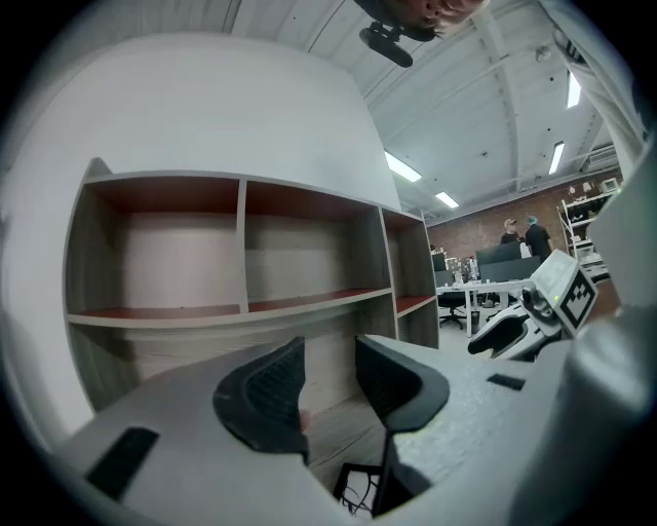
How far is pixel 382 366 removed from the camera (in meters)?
0.068

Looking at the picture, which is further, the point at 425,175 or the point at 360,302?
the point at 425,175

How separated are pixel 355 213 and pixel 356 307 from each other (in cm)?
27.0

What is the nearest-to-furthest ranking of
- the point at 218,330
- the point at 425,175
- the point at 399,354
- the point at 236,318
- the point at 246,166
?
the point at 399,354 → the point at 236,318 → the point at 218,330 → the point at 246,166 → the point at 425,175

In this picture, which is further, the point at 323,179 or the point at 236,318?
the point at 323,179

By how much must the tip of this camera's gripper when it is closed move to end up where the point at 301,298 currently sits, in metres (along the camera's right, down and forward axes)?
(-0.071, 0.030, 0.226)

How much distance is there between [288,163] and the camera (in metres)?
0.407

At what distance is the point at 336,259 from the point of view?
1.457ft

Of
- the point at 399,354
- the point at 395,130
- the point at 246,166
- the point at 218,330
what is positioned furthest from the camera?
the point at 395,130

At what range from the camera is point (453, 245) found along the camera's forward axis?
4.356 metres

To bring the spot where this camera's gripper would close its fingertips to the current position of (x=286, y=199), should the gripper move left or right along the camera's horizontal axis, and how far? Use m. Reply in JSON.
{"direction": "left", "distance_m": 0.095}

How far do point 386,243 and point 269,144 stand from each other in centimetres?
44.2

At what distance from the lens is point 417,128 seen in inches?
62.07

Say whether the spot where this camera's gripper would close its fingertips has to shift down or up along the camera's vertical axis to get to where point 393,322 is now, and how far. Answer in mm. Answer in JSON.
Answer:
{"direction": "down", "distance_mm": 93}

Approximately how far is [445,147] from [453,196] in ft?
7.531

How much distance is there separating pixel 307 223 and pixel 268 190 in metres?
0.165

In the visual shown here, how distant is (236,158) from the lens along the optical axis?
1.074ft

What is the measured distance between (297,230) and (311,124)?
458mm

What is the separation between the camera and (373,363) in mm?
75

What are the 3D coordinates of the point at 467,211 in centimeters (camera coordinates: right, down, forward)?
(441.6, -159.9, 386.8)

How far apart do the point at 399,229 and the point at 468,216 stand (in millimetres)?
5540

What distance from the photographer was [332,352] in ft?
1.268

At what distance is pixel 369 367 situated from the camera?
0.260ft

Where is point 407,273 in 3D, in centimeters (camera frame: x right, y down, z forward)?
(30.4, 5.0, 57.1)

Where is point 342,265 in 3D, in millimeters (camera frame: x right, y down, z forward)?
(38, 13, 452)

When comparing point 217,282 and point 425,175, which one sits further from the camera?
point 425,175

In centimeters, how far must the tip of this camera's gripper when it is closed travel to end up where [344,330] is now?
33.9
